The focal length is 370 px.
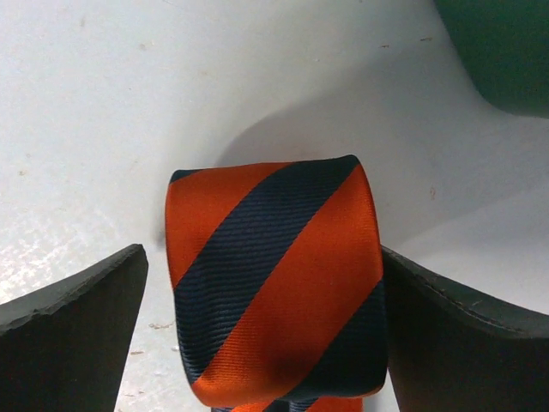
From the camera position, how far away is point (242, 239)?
0.10m

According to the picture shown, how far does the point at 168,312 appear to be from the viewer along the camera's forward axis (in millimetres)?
163

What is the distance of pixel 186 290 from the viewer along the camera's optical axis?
9.8 cm

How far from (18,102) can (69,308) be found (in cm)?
10.1

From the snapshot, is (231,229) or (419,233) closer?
(231,229)

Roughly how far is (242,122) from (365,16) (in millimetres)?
58

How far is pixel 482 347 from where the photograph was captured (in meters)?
0.07

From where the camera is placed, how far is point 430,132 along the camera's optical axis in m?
0.14

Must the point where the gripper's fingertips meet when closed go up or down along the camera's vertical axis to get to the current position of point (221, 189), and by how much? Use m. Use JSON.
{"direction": "up", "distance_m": 0.023}

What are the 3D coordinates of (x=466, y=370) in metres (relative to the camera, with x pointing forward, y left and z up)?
(0.079, -0.040, -0.034)

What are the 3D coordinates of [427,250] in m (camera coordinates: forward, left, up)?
(0.154, -0.062, -0.018)

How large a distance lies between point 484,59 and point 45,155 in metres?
0.16

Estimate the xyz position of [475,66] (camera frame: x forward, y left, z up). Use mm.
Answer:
(126, -67, 46)

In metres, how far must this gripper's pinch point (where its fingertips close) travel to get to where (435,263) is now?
0.08

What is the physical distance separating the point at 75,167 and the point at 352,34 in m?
0.12

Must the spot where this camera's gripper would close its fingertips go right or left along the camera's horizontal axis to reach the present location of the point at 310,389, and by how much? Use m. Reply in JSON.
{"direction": "right", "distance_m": 0.019}

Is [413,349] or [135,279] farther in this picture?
[135,279]

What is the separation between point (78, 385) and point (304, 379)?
0.06m

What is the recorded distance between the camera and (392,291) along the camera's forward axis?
4.69 inches

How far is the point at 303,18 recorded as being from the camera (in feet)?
0.44

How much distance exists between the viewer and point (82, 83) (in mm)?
140

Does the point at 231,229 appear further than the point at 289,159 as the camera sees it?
No

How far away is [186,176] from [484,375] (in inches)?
3.53

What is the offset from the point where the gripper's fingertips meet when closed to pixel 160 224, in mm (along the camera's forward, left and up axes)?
(4, 39, 10)

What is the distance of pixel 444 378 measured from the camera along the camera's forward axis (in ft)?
0.29
